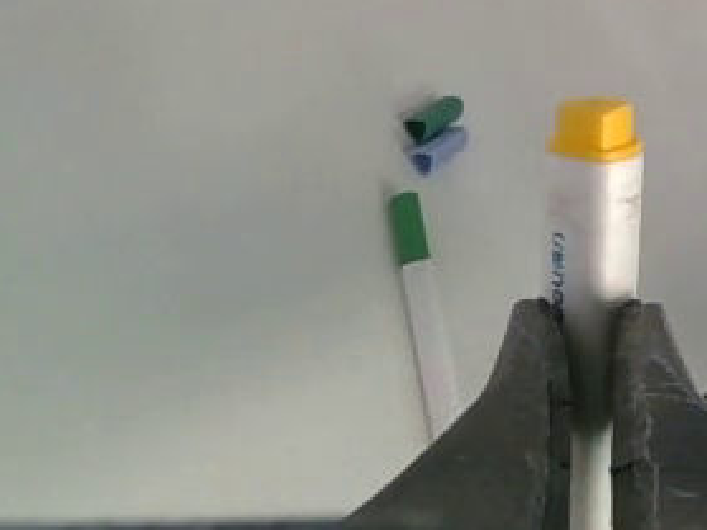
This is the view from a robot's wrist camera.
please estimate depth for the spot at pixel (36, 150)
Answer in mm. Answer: Around 383 mm
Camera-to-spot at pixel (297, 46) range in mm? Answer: Around 464 mm
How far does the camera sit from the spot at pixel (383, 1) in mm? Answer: Around 504 mm
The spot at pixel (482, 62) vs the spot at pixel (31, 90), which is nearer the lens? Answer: The spot at pixel (31, 90)
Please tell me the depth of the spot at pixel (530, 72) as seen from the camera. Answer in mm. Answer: Around 549 mm
